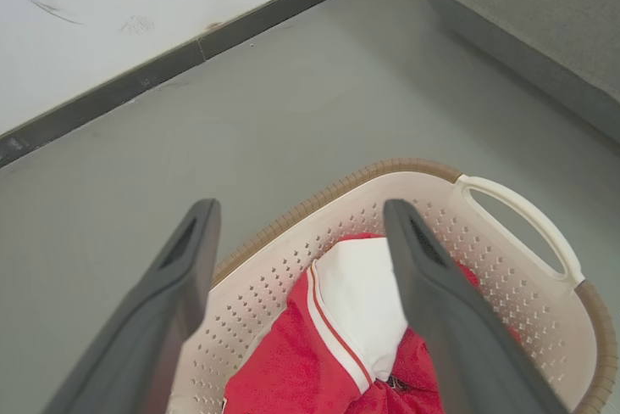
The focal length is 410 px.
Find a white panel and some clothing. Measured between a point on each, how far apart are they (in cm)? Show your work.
White panel: at (362, 301), depth ≈ 34.9 cm
Clothing: at (311, 368), depth ≈ 33.3 cm
Difference in the image plane ≈ 6.6 cm
Depth difference = 34.9 - 33.3 = 1.6 cm
Distance = √(difference in the image plane² + depth difference²) = √(6.6² + 1.6²) = 6.8 cm
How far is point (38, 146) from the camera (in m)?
0.644
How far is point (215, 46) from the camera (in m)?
0.705
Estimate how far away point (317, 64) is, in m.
0.682
